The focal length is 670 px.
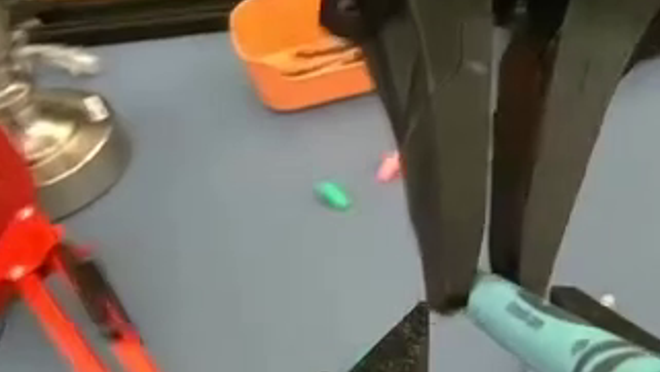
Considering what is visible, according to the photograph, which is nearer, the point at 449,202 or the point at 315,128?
the point at 449,202

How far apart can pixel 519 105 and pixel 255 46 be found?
0.49 metres

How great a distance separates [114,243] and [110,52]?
0.26m

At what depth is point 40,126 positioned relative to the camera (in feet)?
1.71

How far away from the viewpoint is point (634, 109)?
1.656ft

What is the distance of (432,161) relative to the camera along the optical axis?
4.68 inches

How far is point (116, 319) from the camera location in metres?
0.37

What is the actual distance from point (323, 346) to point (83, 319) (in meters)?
0.16

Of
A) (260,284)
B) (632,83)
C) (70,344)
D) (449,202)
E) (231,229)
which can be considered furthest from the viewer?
(632,83)

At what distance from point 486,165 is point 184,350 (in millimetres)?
337

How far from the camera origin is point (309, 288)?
0.43 metres

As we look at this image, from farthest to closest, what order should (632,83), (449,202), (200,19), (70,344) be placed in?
(200,19) → (632,83) → (70,344) → (449,202)

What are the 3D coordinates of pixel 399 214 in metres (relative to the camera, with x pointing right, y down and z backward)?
(0.050, 0.020, -0.464)

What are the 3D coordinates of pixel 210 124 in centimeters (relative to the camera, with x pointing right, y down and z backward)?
(-9.7, -5.1, -57.1)

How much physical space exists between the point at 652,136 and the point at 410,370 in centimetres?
47.4

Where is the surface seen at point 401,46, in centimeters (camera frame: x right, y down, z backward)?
(1.4, -2.7, -13.1)

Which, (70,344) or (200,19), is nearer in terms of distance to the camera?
(70,344)

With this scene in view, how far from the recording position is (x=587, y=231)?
1.401 ft

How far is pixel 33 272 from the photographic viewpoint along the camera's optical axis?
0.40 m

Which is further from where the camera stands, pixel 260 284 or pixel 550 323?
pixel 260 284

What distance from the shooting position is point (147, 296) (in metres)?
0.45

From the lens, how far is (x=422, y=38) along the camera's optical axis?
11.8 centimetres

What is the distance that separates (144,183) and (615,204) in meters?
0.35
